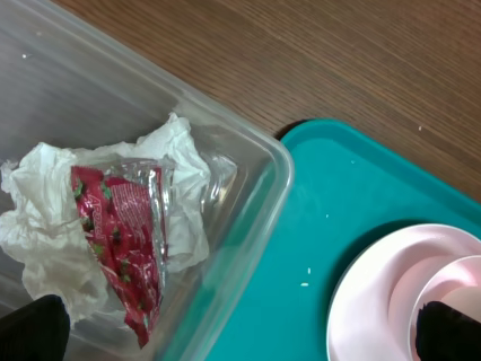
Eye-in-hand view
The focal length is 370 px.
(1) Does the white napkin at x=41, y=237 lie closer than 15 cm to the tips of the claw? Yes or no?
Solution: No.
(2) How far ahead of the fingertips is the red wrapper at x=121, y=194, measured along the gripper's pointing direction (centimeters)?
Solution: 13.9 cm.
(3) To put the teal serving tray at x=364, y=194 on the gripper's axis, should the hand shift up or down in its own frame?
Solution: Down.
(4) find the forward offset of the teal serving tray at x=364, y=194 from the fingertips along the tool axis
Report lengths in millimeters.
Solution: 222 mm.
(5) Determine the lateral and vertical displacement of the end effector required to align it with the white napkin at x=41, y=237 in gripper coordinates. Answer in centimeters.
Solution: 13.7 cm to the left; 6.7 cm down.
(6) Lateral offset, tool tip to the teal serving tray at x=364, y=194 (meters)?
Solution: 0.108 m to the right.
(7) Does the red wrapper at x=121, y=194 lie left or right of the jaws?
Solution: Left.
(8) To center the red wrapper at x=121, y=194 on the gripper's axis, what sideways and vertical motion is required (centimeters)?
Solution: 7.9 cm to the left; 3.7 cm down.
